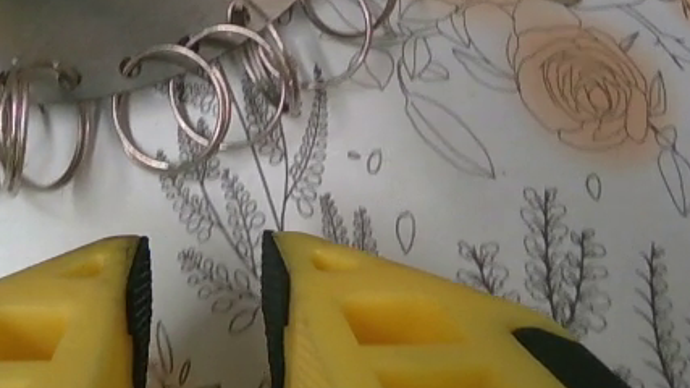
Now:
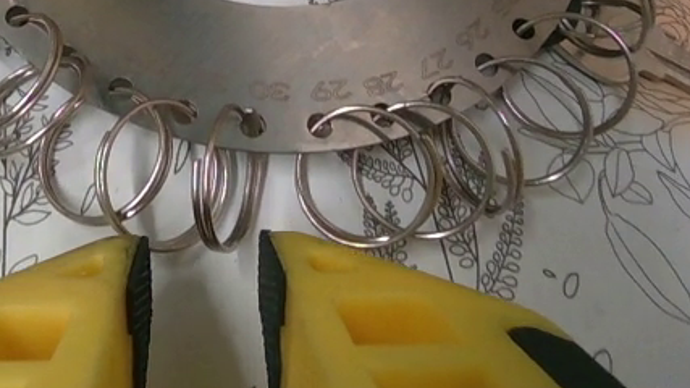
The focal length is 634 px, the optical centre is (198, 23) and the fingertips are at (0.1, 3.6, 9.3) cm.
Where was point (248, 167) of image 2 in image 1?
[77, 116]
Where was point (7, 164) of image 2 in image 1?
out of view
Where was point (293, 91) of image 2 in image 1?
[105, 42]
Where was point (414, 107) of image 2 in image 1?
[214, 34]
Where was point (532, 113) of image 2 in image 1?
[329, 20]
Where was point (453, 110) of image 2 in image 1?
[250, 31]
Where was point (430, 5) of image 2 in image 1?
out of view
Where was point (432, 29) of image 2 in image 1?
out of view
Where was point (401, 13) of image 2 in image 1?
out of view
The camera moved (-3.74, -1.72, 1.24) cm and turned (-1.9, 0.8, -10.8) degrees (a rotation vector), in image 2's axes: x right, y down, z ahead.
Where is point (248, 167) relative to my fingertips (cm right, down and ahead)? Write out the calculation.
Same point in image 1: (77, 116)
Lens distortion: small
Corrected for the turn = (77, 116) rotated by (1.9, -0.8, 10.8) degrees = (55, 70)
Parallax in x = 55 - 248 = -193 px
Pixels from centre = 55 - 198 = -143 px
Depth = (focal length * move right - pixels from centre * move ahead) / parallax = (634 * (-3.74) - (-143) * 1.24) / (-193) = (-2371.16 - (-177.32)) / (-193) = -2193.84 / (-193) = 11.4 cm
Right of the camera = (x - centre x) * depth / focal length = (248 - 198) * 11.4 / 634 = 0.9 cm
Down from the camera = (y - centre y) * depth / focal length = (167 - 23) * 11.4 / 634 = 2.6 cm
Offset = (right, down, depth) - fingertips = (0.9, 2.6, 11.4) - (0.1, 3.6, 9.3) = (0.8, -1.0, 2.1) cm
Between the fingers? no
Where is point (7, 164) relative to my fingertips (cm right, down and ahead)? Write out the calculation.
Same point in image 1: out of view, so can't triangulate
Estimated depth: about 10.6 cm
Right of the camera = (x - centre x) * depth / focal length = (7 - 198) * 10.6 / 634 = -3.2 cm
Down from the camera = (y - centre y) * depth / focal length = (164 - 23) * 10.6 / 634 = 2.4 cm
Offset = (right, down, depth) - fingertips = (-3.2, 2.4, 10.6) - (0.1, 3.6, 9.3) = (-3.3, -1.2, 1.3) cm
Between the fingers? no
